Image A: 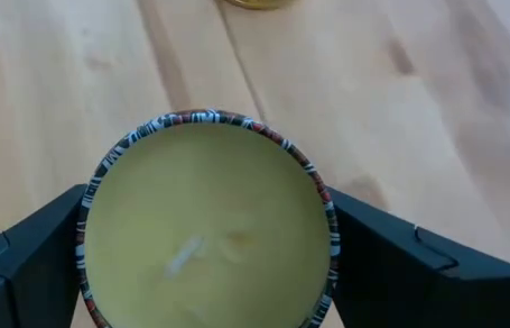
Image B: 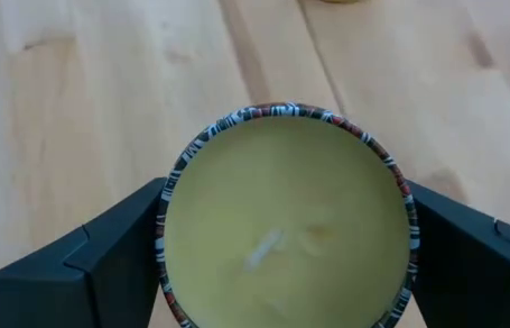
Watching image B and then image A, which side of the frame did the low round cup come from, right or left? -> right
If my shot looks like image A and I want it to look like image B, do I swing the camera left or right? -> left
